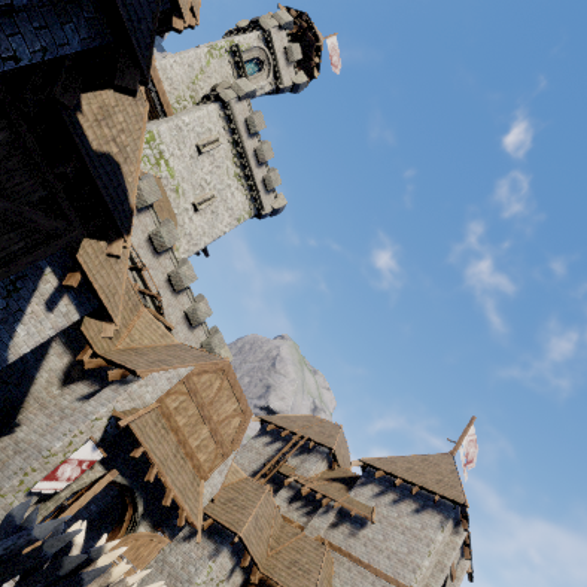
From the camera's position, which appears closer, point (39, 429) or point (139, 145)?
point (139, 145)

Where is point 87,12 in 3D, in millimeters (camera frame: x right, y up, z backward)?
(-2815, 3856, -7272)

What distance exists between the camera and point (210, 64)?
4304 cm

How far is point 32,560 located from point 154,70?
38509 mm

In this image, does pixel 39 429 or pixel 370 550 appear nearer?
pixel 39 429

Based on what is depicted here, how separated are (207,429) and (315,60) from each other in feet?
152

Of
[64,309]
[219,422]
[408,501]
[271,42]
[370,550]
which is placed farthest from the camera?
[271,42]

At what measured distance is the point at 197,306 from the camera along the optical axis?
114 feet

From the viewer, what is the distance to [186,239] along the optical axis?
133 feet

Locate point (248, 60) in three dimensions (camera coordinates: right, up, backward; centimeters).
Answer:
(-390, 2122, -4645)

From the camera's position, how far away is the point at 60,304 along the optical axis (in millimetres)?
13564

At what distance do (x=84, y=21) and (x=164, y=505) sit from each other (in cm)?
1396

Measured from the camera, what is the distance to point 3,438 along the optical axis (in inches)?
603

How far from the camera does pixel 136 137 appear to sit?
40.1 ft

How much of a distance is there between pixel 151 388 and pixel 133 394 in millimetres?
632

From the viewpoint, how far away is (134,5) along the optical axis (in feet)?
25.0

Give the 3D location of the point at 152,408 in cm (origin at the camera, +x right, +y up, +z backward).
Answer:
(-454, -385, -1583)

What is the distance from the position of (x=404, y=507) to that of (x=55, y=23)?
25914mm

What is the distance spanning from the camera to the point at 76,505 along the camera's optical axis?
13520mm

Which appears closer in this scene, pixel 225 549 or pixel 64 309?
pixel 64 309

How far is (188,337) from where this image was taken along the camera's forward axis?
35168 millimetres

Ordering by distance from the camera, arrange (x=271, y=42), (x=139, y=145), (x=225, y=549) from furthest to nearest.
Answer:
(x=271, y=42), (x=225, y=549), (x=139, y=145)

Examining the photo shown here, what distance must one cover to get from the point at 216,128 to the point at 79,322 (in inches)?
1170
